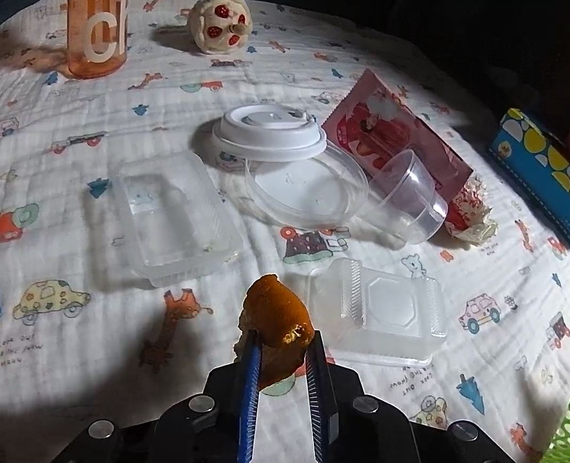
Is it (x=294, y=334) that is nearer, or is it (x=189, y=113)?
(x=294, y=334)

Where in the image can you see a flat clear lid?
(381, 310)

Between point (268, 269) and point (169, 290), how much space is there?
0.199 feet

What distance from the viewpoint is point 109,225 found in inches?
7.41

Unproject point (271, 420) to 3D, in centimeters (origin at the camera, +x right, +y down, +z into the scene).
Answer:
(-0.7, 9.1, 14.1)

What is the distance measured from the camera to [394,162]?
0.240 metres

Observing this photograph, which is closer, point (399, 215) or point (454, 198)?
point (399, 215)

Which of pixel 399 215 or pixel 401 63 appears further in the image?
pixel 401 63

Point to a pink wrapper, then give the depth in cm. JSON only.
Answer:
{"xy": [394, 131], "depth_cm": 26.1}

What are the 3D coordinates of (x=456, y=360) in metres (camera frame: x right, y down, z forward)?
(0.115, 0.084, 0.186)

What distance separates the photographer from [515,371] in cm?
18.6

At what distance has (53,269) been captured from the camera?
0.521 feet

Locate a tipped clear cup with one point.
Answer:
(413, 197)

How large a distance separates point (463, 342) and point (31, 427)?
26.7cm

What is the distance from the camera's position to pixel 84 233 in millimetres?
180

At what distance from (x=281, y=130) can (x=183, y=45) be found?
27.7 cm

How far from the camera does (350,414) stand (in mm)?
71

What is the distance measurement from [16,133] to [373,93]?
323 mm

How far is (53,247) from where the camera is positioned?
0.167m

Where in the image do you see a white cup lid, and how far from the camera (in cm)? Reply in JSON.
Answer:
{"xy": [268, 133], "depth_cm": 23.2}

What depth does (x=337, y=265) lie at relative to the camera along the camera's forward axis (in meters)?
0.184

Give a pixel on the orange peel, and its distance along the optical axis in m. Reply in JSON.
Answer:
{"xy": [277, 321], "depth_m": 0.120}

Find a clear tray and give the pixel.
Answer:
[171, 219]
